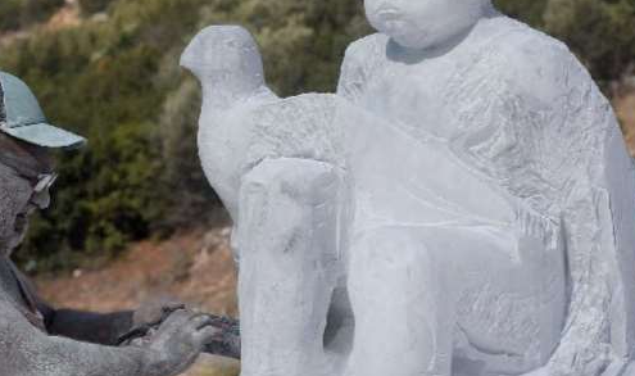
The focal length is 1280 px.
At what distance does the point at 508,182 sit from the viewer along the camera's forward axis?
125 inches

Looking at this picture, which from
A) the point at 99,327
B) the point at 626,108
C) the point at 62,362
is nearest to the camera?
the point at 62,362

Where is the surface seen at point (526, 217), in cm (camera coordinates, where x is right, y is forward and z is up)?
(51, 312, -7)

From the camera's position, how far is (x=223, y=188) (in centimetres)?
371

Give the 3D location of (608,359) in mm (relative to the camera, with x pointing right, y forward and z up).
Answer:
(705, 3127, -416)

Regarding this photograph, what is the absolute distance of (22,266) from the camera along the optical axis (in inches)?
532

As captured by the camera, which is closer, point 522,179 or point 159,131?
point 522,179

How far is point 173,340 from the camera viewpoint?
300cm

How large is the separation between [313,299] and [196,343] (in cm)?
30

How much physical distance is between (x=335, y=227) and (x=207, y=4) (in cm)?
1599

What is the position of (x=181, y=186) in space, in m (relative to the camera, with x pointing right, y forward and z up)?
(-1.44, 13.45, 0.01)

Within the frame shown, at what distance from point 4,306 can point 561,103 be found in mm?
1404

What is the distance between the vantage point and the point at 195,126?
13253mm

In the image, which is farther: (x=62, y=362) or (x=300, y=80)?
(x=300, y=80)

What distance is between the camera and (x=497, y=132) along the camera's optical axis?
10.3 ft

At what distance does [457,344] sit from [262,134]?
2.50ft

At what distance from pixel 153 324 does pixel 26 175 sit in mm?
519

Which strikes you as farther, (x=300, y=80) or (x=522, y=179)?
(x=300, y=80)

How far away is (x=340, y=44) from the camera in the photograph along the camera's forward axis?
13740mm

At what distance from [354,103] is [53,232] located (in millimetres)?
10954

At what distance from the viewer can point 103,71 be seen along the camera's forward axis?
650 inches

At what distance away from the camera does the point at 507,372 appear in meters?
3.12

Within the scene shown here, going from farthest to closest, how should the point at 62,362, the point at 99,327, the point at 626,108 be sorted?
the point at 626,108 > the point at 99,327 > the point at 62,362
